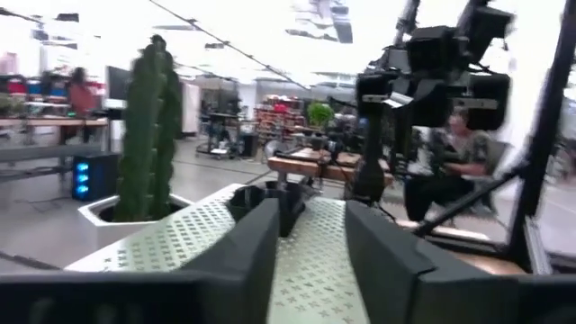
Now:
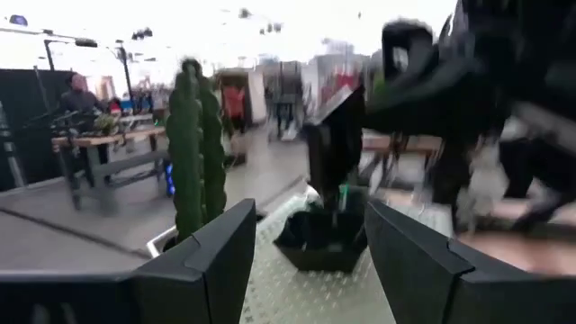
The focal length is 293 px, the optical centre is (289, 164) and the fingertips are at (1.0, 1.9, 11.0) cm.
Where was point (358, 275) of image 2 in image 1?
[293, 239]
